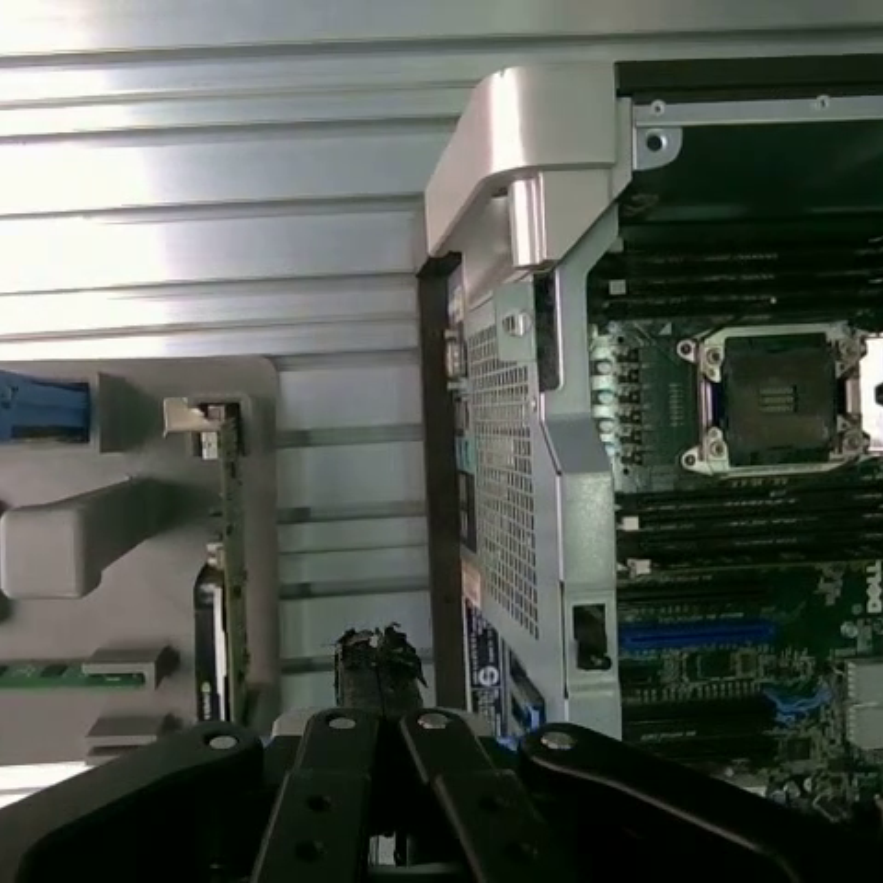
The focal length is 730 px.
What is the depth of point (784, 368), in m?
0.363
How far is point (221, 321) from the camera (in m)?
0.375
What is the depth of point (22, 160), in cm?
36.9
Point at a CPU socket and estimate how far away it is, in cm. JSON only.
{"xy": [777, 385], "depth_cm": 36.3}
